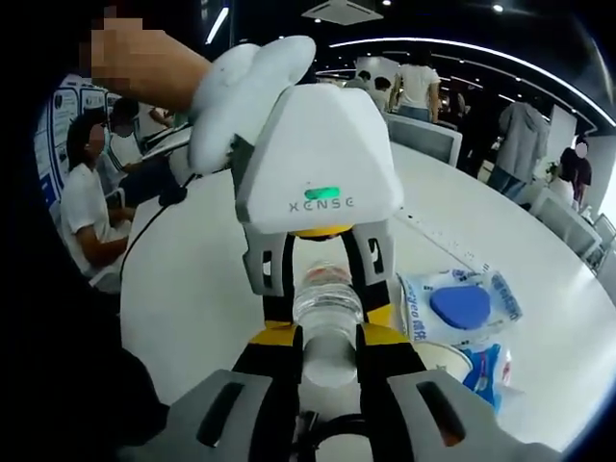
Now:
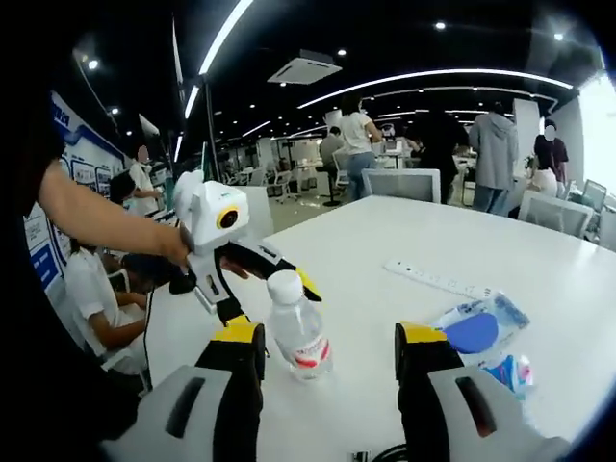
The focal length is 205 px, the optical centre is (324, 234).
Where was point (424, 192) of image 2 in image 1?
[442, 152]
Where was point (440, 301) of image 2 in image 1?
[436, 259]
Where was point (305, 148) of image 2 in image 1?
hidden
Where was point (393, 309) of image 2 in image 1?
hidden
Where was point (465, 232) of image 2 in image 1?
[475, 201]
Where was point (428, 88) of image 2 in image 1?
[470, 61]
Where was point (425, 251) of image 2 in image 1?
[431, 205]
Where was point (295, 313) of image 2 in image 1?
moved
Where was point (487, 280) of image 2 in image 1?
[488, 255]
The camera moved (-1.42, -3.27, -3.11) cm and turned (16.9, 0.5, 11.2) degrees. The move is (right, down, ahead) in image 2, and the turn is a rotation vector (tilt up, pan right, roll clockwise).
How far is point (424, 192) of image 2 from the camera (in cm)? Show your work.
In image 1: (442, 152)
Lens distortion: too large to triangulate
Depth by eye ≈ 97.1 cm
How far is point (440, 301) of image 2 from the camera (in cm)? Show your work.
In image 1: (436, 259)
Lens distortion: too large to triangulate
Depth by eye ≈ 34.1 cm
